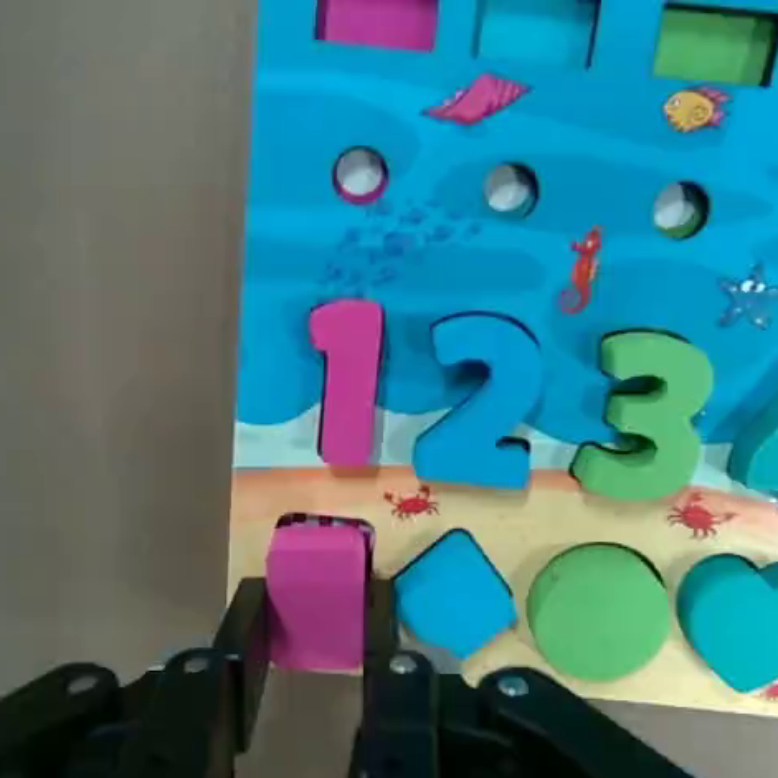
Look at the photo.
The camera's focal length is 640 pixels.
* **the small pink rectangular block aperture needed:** 2 cm
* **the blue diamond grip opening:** 3 cm
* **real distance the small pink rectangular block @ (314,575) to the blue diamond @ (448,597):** 3 cm
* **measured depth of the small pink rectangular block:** 14 cm
